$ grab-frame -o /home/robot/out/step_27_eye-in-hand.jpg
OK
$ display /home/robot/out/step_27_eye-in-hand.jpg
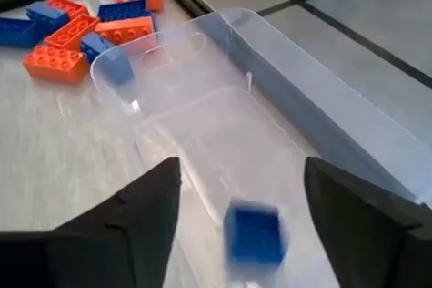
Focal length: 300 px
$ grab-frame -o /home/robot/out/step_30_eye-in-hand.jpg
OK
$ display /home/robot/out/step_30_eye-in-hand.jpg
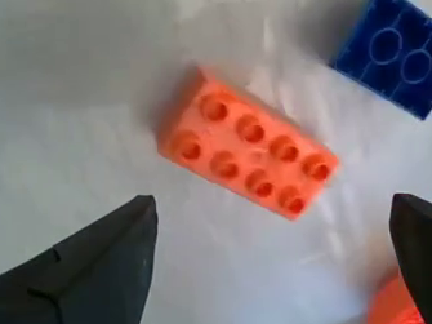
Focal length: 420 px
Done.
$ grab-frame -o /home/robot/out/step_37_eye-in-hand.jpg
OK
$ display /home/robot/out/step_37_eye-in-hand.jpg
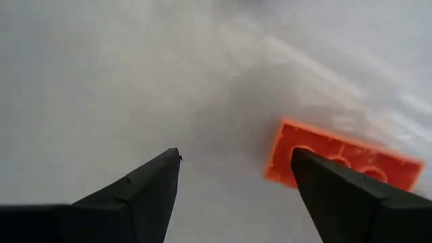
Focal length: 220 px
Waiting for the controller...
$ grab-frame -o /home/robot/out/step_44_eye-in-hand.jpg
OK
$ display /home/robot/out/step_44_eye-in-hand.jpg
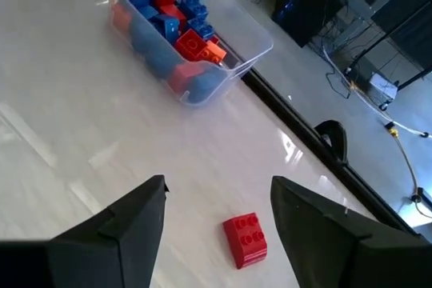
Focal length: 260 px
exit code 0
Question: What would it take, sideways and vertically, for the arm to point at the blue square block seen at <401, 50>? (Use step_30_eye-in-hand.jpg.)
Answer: You'd go 51 millimetres to the right and 35 millimetres up.

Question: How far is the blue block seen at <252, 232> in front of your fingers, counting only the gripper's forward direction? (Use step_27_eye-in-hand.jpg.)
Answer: 51 millimetres.

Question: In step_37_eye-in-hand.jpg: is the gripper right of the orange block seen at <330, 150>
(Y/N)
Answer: N

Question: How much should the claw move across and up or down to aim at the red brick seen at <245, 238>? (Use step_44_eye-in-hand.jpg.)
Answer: 40 millimetres to the right and 125 millimetres down in the gripper's own frame.

